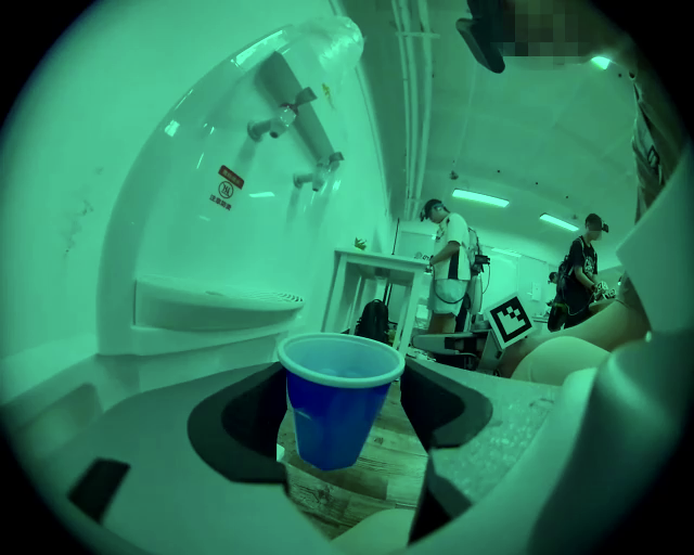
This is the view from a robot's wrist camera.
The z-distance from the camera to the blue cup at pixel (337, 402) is 7.4 cm.
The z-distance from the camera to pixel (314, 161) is 27.9 cm.
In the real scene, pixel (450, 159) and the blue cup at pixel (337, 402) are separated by 450.0 cm, point to point.
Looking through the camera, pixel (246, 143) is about 14.6 cm away.
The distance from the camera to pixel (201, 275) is 13.8 cm.
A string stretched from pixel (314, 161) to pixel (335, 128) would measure 8.1 cm.
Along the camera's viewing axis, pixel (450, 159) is 279.1 cm out.
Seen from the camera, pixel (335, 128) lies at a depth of 25.8 cm.
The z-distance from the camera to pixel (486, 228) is 358.4 cm.
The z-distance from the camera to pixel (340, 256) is 112.4 cm.
